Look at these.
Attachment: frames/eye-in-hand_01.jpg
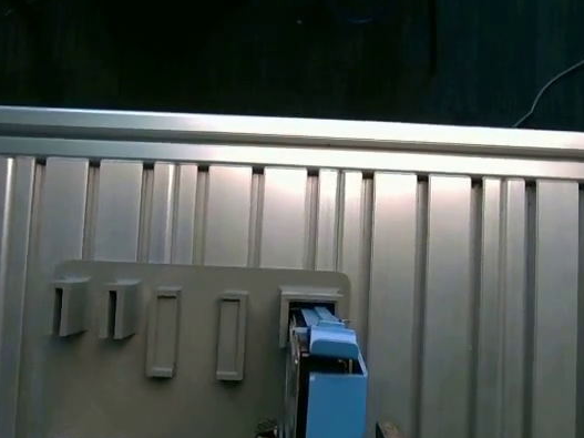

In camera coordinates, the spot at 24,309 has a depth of 30.7 centimetres.
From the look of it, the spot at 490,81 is 114.3 centimetres from the camera.
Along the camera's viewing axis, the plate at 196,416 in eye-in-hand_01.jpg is 29.2 centimetres out.
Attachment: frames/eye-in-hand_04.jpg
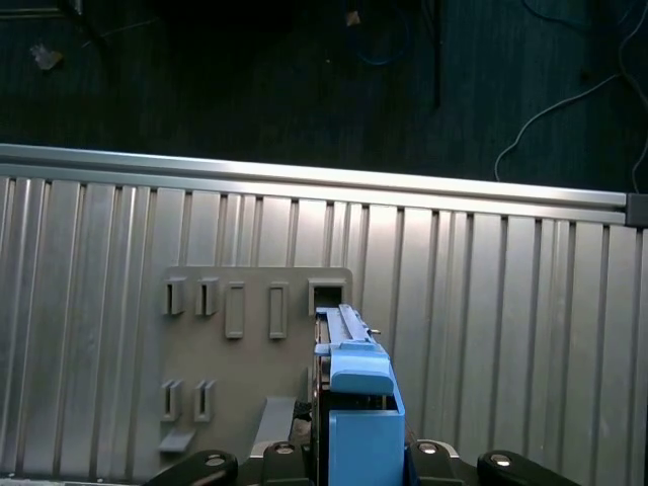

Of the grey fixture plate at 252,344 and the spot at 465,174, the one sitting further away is the spot at 465,174.
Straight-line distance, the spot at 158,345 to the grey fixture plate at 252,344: 10.5 centimetres.
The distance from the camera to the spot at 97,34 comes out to 126.3 centimetres.
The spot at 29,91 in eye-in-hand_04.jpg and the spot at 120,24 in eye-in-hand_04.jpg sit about 36.0 centimetres from each other.
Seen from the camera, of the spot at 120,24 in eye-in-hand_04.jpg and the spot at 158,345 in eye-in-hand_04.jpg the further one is the spot at 120,24 in eye-in-hand_04.jpg.
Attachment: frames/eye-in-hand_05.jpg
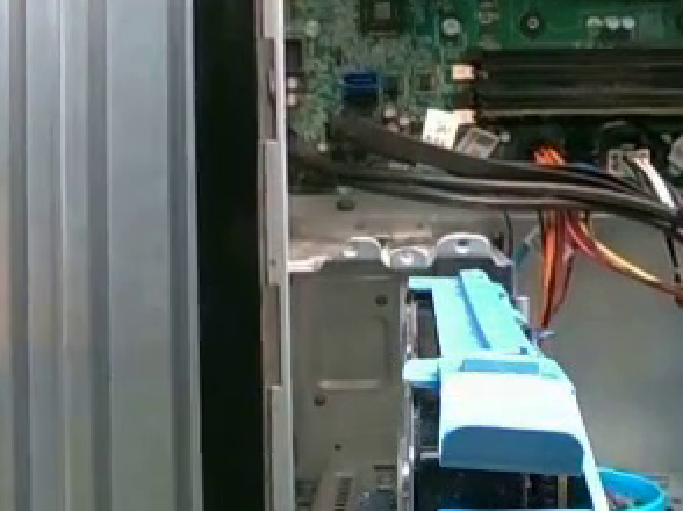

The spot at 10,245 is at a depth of 46.9 centimetres.
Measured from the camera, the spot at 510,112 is 39.7 centimetres away.
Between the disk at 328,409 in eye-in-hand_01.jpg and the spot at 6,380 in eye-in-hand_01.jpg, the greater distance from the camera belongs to the spot at 6,380 in eye-in-hand_01.jpg.
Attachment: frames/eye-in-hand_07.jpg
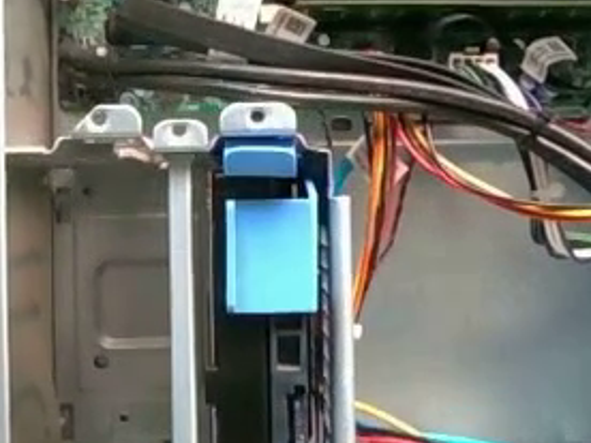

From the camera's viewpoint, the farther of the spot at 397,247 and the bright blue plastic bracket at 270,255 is the spot at 397,247.
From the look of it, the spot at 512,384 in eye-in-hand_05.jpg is 12.1 centimetres from the camera.
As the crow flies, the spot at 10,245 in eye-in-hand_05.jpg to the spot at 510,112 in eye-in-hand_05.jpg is 25.3 centimetres.
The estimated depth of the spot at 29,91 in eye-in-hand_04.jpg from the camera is 126.5 centimetres.
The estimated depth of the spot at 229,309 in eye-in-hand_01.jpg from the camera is 29.3 centimetres.
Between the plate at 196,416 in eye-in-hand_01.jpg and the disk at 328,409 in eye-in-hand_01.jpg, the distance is 17.6 centimetres.
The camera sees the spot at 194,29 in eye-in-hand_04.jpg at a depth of 127.7 centimetres.
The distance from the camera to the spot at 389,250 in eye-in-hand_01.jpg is 31.3 centimetres.
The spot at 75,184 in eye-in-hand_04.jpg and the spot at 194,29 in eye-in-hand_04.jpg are 105.6 centimetres apart.
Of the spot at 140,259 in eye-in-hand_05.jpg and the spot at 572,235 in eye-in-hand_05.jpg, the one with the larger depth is the spot at 140,259 in eye-in-hand_05.jpg.
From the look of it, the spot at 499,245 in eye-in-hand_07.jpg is 35.8 centimetres from the camera.
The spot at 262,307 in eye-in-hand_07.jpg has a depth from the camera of 19.4 centimetres.
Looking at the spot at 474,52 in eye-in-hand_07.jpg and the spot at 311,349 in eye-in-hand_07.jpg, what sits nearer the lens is the spot at 311,349 in eye-in-hand_07.jpg.
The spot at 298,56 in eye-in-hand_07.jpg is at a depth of 26.3 centimetres.
